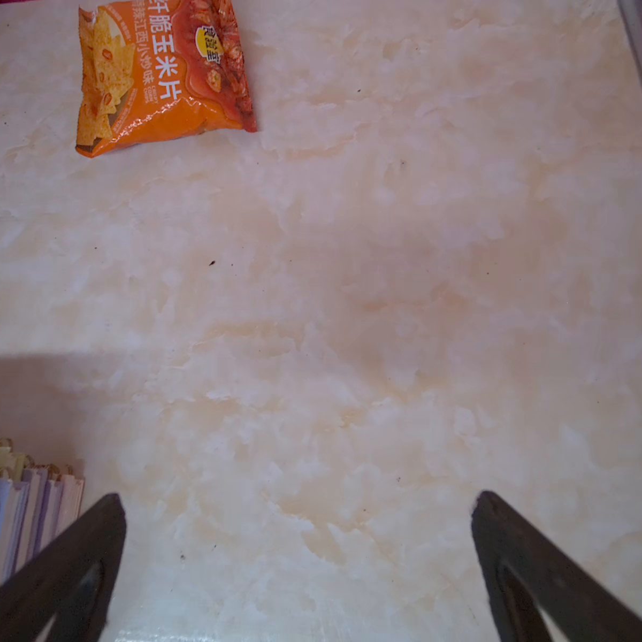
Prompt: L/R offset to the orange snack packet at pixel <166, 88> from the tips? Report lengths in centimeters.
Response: Should be 10.4 cm to the left.

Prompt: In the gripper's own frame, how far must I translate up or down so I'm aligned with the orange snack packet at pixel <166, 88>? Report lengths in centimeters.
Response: It's 10.8 cm up.

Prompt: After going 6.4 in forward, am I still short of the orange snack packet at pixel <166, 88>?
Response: Yep.

